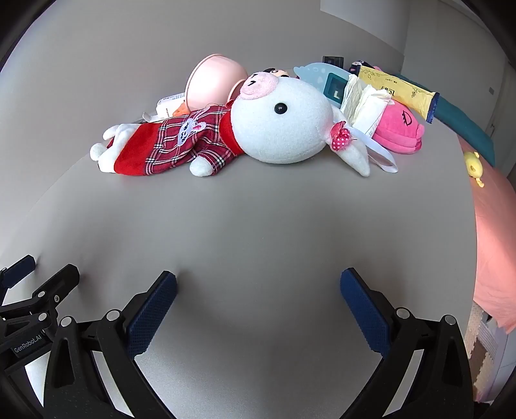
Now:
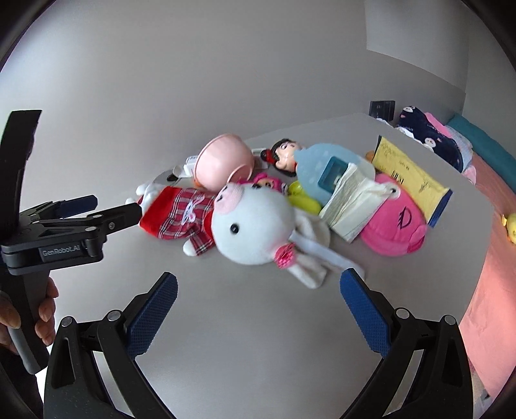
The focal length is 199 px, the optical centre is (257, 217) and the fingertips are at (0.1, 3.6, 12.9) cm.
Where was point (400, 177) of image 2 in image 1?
[390, 90]
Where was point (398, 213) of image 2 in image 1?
[400, 114]
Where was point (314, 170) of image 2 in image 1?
[317, 83]
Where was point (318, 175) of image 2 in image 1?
[321, 87]
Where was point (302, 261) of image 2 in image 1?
[355, 142]
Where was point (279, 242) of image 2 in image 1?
[329, 122]
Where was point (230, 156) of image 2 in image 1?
[228, 72]
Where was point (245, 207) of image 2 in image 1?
[287, 86]
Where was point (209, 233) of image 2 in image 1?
[227, 139]
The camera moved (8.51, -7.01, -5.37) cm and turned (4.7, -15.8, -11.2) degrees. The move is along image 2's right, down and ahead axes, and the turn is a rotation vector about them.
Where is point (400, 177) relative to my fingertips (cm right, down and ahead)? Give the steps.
Match in image 1: (390, 90)
Lens distortion: too large to triangulate
Estimated depth ≈ 18.9 cm
Right of the camera ≈ 17.0 cm
Down from the camera ≈ -4.7 cm
Offset = (right, down, depth) - fingertips = (17.0, -4.7, 18.9) - (0.1, 3.6, 12.9) = (16.9, -8.3, 6.0) cm
Would the fingertips close on that exact spot? no
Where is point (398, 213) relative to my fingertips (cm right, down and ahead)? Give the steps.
Match in image 1: (400, 114)
Lens distortion: too large to triangulate
Estimated depth ≈ 17.9 cm
Right of the camera ≈ 15.5 cm
Down from the camera ≈ -0.4 cm
Offset = (right, down, depth) - fingertips = (15.5, -0.4, 17.9) - (0.1, 3.6, 12.9) = (15.4, -4.0, 5.0) cm
Would the fingertips close on that exact spot? no
